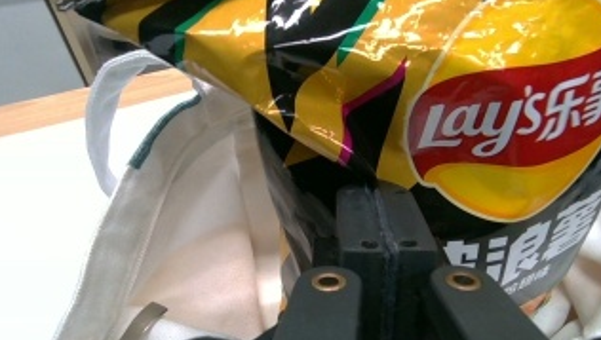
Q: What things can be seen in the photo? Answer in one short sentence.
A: A bag of chips, a pale cloth bag with a handle, a black gripper and a white surface with a wood-coloured edge are in view.
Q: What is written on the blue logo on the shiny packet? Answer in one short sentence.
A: The logo is red and yellow rather than blue, and it says Lay's along with Chinese characters.
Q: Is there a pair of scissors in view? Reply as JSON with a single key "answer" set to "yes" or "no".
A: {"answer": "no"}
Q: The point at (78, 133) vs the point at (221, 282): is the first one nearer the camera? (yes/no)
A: no
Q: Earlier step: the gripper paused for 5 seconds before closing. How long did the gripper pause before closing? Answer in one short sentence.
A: The gripper paused for 5 seconds before closing.
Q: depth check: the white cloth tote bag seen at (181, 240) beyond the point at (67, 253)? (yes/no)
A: no
